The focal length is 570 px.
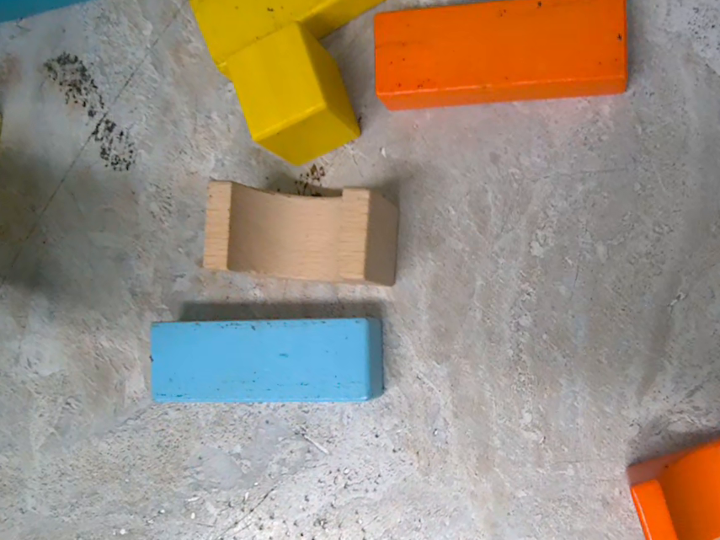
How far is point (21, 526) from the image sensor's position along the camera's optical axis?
26.9 cm

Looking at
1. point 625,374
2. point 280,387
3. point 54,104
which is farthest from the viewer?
point 54,104

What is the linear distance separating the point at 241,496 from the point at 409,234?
0.389 feet

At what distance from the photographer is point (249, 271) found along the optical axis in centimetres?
22.4

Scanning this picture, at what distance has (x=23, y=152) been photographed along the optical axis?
0.946ft

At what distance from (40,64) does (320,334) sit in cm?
16.7

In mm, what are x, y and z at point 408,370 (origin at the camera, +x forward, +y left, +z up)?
(218, -20, -36)

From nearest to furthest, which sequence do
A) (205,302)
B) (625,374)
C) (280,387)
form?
1. (625,374)
2. (280,387)
3. (205,302)

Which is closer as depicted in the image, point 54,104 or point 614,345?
point 614,345

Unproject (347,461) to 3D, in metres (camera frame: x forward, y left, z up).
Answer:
(0.222, 0.003, -0.070)

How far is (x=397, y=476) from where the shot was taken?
8.43 inches

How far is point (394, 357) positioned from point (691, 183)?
126mm

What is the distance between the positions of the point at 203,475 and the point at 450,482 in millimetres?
102

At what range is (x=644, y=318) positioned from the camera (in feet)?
0.62

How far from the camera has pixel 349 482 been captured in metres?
0.22

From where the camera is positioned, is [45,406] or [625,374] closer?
[625,374]

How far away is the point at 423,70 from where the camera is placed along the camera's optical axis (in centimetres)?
21.5

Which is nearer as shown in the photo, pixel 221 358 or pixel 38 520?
pixel 221 358

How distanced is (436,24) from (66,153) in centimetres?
16.3

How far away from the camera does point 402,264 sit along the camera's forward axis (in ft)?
0.73

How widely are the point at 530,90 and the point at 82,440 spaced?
222 millimetres

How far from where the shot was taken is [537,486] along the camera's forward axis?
0.20m

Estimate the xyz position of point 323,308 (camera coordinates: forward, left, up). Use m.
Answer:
(0.234, 0.011, -0.015)
